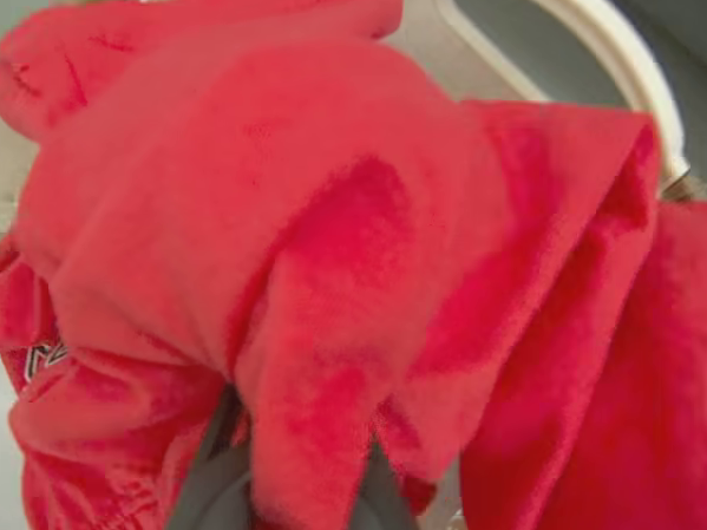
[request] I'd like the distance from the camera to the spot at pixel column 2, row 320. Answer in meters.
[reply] Close to 0.163 meters.
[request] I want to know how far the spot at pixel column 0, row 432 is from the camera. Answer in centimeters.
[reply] The depth is 22.3 centimeters.
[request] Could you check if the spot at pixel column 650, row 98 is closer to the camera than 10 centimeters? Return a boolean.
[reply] false
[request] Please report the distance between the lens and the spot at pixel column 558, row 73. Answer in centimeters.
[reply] It's about 38.8 centimeters away.
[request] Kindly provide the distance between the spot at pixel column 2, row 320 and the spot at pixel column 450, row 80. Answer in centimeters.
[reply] It comes to 18.1 centimeters.
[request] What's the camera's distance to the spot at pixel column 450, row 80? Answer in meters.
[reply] About 0.234 meters from the camera.
